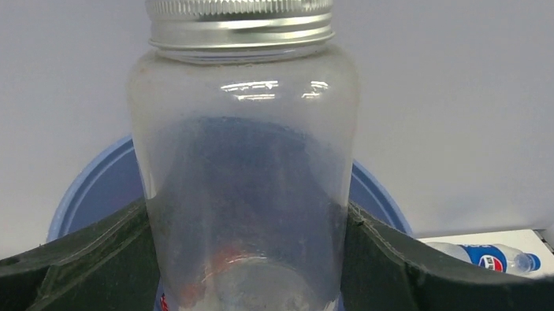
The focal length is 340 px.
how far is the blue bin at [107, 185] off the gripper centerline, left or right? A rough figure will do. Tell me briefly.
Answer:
Around 108 millimeters left.
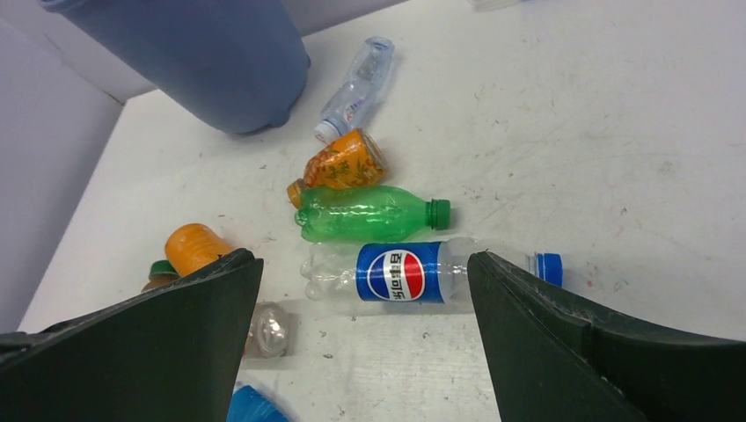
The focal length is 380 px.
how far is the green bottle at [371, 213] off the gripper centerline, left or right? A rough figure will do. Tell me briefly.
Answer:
Around 5 millimeters right.
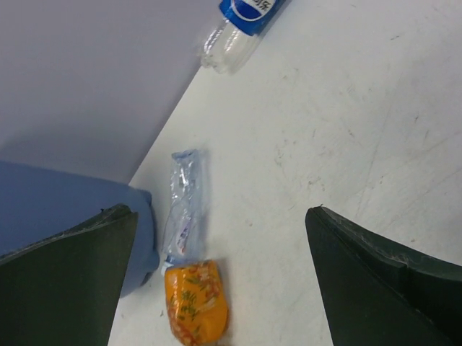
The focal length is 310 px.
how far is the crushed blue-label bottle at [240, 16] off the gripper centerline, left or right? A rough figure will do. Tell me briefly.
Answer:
Around 20 millimeters right.
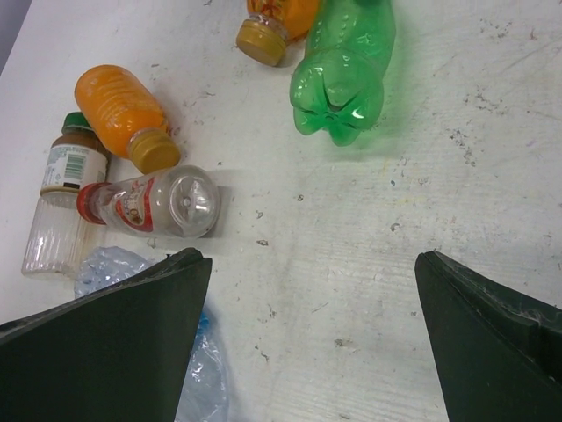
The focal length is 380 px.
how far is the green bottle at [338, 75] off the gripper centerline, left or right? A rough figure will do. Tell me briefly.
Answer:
Around 15 millimeters right.
